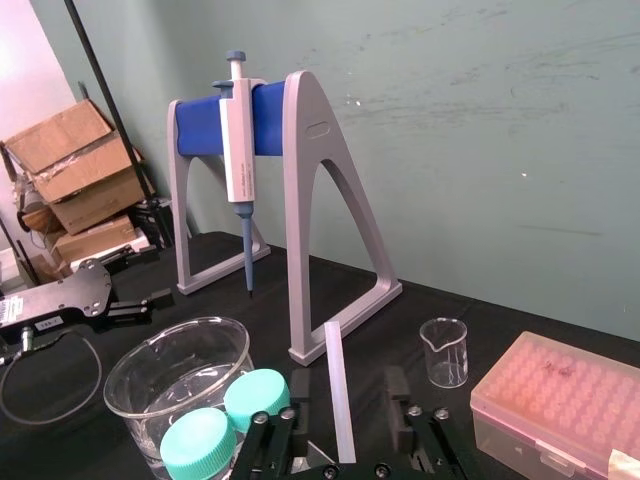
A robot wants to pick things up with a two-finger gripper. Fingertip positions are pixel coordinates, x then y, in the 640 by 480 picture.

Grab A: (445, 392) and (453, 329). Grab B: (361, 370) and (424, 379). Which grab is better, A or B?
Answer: A

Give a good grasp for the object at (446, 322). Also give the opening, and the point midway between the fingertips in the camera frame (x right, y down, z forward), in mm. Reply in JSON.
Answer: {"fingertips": [[410, 358], [481, 356]], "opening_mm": 61, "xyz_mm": [107, 98, 346]}

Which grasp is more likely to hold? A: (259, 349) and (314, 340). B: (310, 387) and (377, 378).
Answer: B

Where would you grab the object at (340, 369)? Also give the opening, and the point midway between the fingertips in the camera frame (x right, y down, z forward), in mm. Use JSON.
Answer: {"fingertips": [[308, 407], [375, 401]], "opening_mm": 29, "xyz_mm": [8, 67, 168]}

